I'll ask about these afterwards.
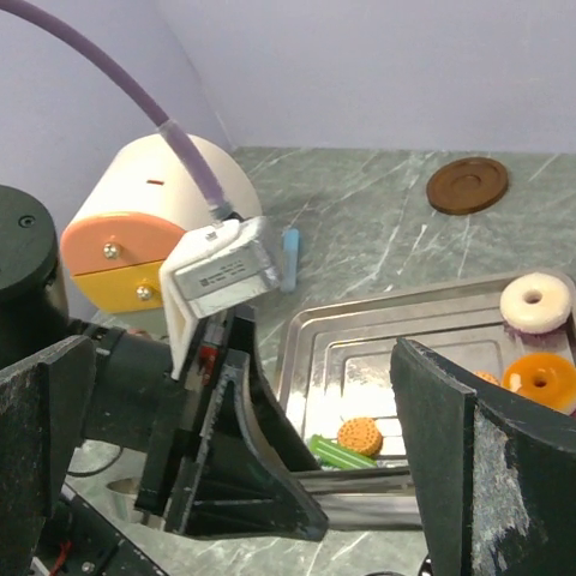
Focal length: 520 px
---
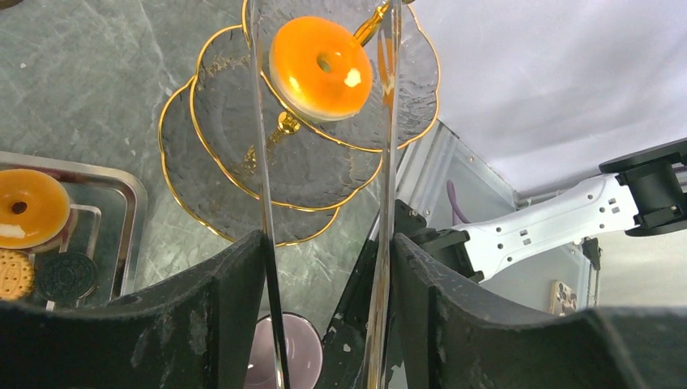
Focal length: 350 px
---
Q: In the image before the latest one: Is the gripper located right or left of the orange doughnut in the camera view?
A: left
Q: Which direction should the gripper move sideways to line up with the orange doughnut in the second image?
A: left
